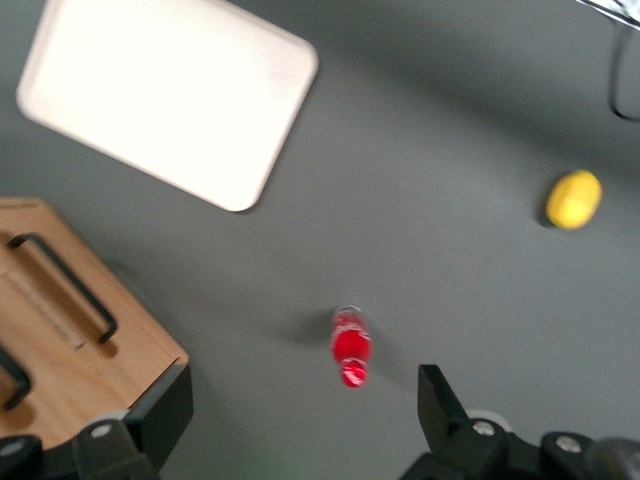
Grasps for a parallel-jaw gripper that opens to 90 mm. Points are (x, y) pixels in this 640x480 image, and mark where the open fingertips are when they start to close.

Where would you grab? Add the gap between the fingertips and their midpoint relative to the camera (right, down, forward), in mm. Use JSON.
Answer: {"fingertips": [[537, 196], [585, 224]], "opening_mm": 86, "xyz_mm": [356, -45, 574]}

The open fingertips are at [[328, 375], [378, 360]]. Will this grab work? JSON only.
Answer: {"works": true}

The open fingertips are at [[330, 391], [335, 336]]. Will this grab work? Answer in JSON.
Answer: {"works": false, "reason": "slips"}

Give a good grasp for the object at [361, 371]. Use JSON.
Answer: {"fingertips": [[336, 378], [369, 351]]}

